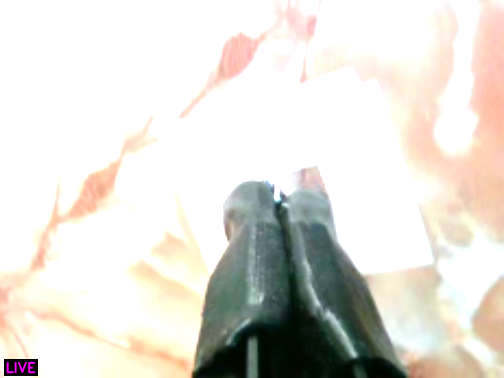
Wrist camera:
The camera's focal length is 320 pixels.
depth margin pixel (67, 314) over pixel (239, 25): 4.2cm
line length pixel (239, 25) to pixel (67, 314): 17.8cm
